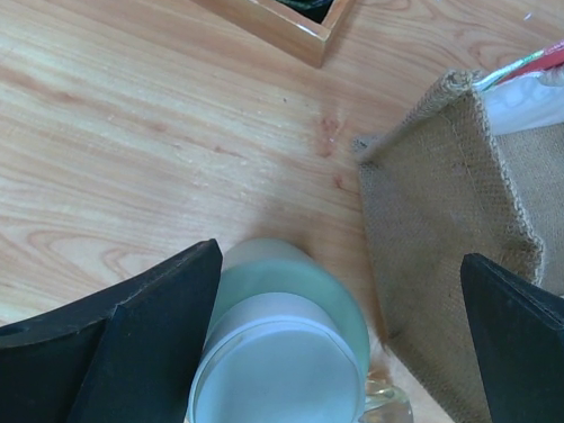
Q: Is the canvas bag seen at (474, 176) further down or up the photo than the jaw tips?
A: Up
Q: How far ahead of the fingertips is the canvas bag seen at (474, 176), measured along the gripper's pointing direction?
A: About 1.9 cm
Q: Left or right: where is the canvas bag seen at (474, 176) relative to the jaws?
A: Right
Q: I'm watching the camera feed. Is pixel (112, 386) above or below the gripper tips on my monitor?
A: Below
